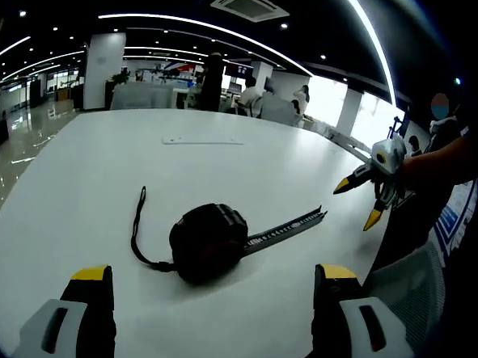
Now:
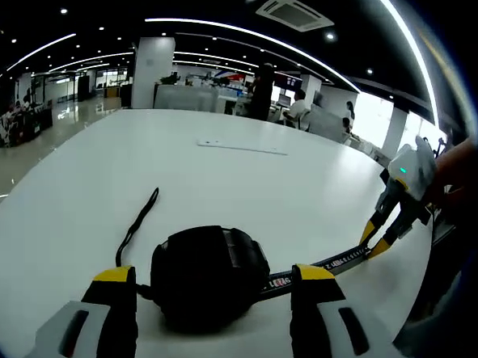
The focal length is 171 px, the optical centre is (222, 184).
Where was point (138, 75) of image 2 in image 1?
[89, 74]
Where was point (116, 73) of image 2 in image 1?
[66, 73]
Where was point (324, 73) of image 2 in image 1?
[276, 59]
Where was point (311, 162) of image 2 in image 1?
[265, 148]
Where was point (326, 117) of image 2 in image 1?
[278, 101]
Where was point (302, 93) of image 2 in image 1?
[253, 80]
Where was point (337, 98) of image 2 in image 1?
[289, 83]
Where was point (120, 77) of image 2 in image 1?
[71, 77]
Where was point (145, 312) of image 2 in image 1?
[168, 282]
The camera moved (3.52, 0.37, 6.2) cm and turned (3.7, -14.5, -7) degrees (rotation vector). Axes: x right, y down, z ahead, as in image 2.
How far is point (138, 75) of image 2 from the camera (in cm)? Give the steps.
In image 1: (89, 74)
Lens distortion: too large to triangulate
Estimated depth ~ 427.3 cm
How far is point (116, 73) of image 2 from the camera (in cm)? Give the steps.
In image 1: (66, 73)
Lens distortion: too large to triangulate
Estimated depth ~ 413.5 cm
